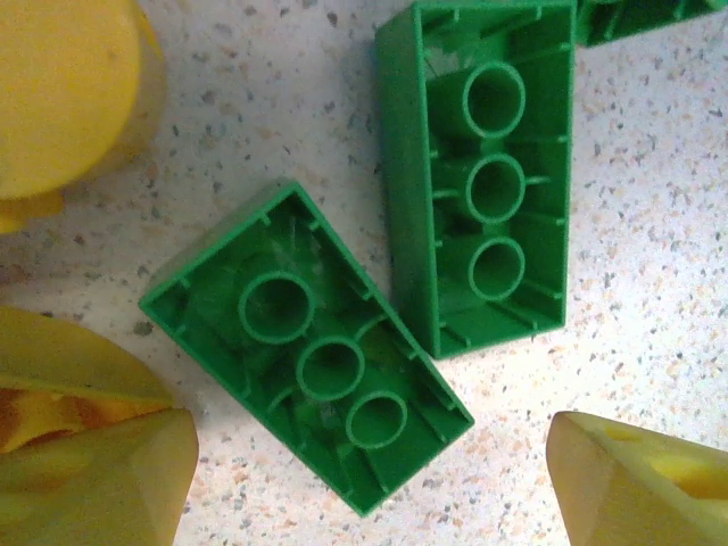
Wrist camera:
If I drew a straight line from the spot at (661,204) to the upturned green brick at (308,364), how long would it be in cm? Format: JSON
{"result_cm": 11.1}
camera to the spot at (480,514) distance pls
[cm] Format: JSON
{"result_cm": 13.5}
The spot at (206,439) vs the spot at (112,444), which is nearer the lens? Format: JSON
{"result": "spot at (112,444)"}
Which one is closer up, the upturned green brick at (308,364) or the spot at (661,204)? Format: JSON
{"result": "upturned green brick at (308,364)"}
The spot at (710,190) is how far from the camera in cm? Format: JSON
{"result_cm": 13.0}
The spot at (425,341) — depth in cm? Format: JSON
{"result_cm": 8.9}
